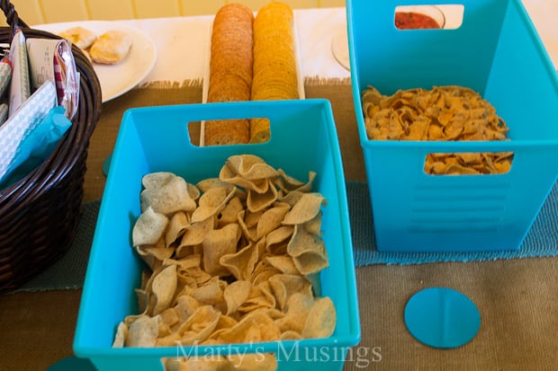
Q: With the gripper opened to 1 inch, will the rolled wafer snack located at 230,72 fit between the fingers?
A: no
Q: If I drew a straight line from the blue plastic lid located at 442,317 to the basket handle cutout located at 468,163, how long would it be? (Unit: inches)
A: about 7.3 inches
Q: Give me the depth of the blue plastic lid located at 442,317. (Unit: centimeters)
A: about 97.3 centimeters
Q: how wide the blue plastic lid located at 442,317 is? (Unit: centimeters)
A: about 8.5 centimeters
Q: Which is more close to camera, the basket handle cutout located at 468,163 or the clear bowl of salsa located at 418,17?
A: the basket handle cutout
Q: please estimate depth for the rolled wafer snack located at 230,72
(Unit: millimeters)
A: about 1225 millimeters
